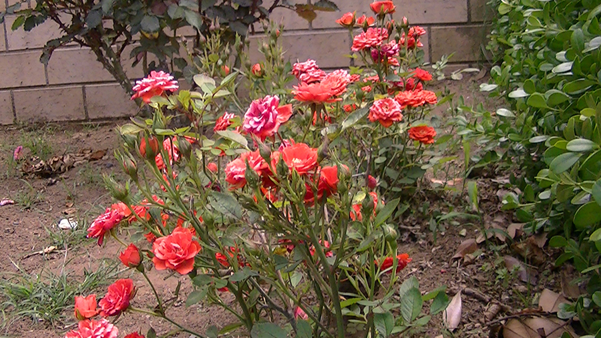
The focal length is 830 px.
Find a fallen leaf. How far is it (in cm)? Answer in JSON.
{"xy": [453, 312], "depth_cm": 111.6}
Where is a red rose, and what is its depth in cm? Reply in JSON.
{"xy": [175, 251], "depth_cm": 85.2}
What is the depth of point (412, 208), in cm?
136.6
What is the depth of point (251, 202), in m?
0.802
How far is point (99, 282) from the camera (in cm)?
130.0
